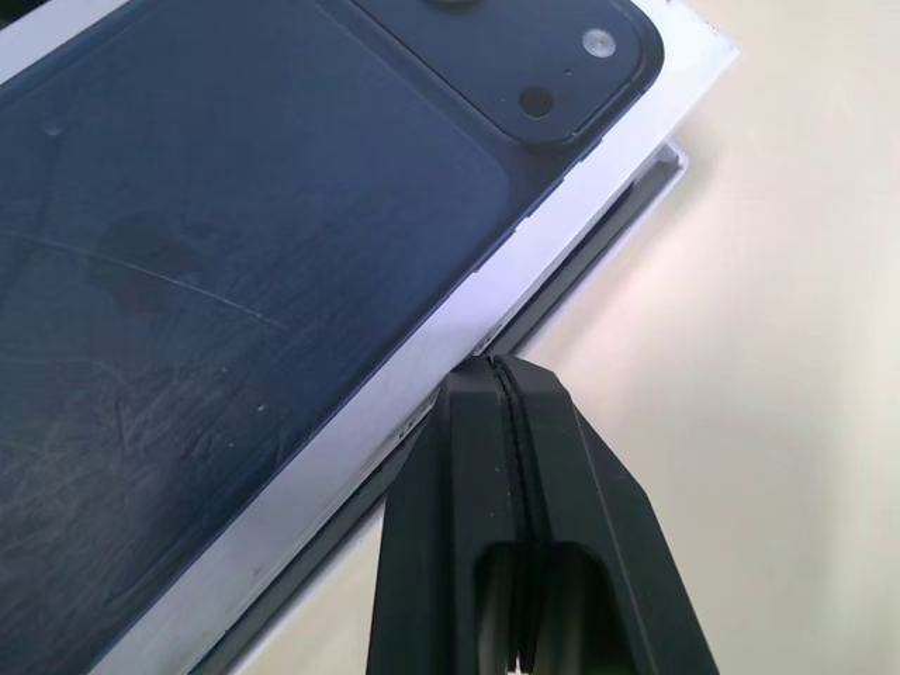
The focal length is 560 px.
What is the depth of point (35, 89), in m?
0.09
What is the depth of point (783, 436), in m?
0.14
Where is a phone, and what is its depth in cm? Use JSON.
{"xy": [248, 190], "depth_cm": 9.4}
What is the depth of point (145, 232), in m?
0.09
